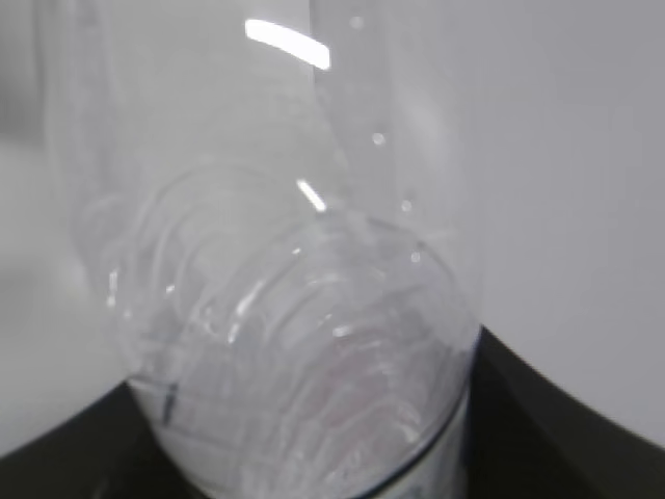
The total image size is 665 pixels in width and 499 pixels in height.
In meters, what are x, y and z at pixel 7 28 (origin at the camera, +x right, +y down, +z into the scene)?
(-0.135, -0.083, 0.211)

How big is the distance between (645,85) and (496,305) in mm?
142

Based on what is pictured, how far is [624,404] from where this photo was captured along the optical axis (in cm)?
27.3

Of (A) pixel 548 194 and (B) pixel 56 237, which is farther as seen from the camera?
(A) pixel 548 194

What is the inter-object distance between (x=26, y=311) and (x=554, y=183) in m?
0.269

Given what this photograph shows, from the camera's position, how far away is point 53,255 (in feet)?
0.713

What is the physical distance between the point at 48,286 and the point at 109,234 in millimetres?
33

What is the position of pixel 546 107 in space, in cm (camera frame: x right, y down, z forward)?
(12.1, -7.0, 29.4)

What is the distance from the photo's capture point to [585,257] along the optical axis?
28.4 centimetres

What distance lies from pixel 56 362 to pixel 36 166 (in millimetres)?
82

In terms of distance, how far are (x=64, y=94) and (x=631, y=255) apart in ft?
0.948

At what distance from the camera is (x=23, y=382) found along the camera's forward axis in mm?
203

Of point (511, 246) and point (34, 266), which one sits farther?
point (511, 246)

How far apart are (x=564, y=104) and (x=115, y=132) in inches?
9.37

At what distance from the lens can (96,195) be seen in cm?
23.2

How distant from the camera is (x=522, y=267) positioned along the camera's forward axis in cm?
30.1

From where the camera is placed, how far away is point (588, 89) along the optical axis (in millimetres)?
283

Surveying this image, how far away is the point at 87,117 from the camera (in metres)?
0.234

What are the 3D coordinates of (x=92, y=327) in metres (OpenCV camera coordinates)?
(-0.108, 0.043, 0.229)

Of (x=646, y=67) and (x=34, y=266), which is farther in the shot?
(x=646, y=67)

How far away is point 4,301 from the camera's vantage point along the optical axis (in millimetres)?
200
